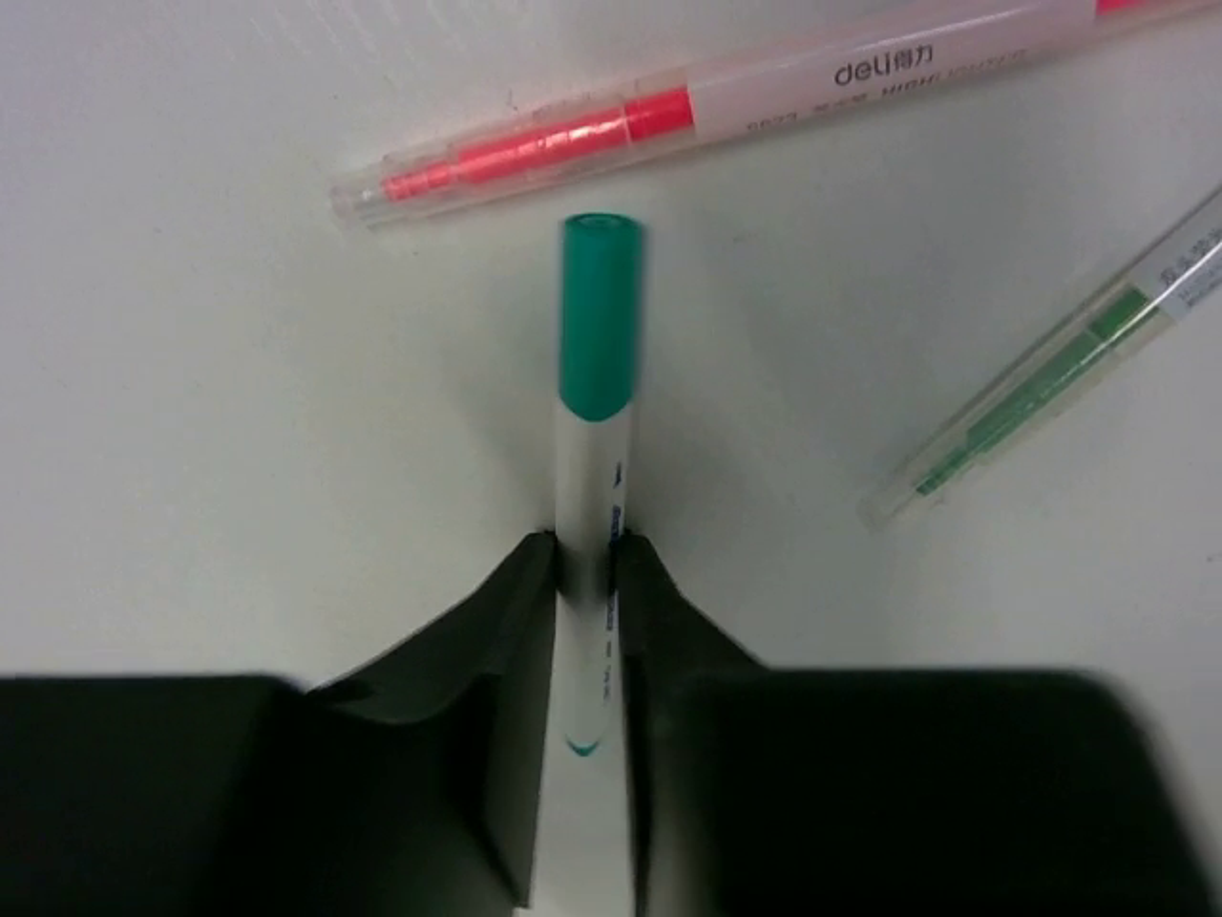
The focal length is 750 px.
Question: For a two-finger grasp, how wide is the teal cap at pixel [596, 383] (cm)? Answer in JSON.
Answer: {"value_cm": 1.2}

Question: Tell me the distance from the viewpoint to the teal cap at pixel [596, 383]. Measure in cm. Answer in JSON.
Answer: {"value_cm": 11.9}

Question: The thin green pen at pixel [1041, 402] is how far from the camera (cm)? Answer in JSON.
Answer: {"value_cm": 12.4}

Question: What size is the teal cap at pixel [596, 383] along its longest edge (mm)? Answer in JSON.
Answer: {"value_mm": 32}

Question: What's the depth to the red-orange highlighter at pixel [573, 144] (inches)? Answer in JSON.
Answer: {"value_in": 4.1}

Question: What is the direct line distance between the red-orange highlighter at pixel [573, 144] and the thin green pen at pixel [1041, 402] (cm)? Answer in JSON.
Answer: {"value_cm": 8.6}

